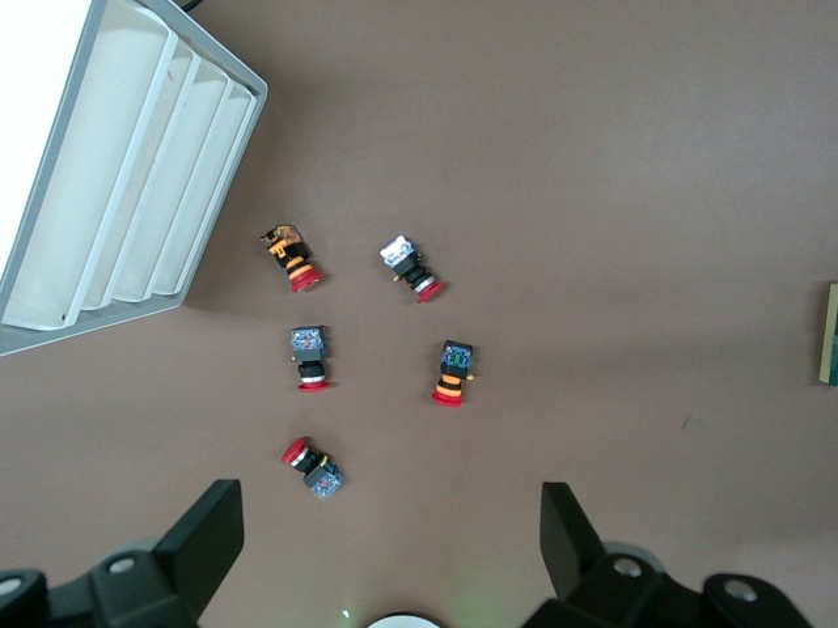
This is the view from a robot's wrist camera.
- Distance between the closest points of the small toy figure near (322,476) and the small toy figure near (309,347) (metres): 0.07 m
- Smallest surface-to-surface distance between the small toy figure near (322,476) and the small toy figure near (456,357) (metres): 0.16 m
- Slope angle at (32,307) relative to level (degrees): 84 degrees
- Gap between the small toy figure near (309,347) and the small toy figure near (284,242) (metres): 0.04 m
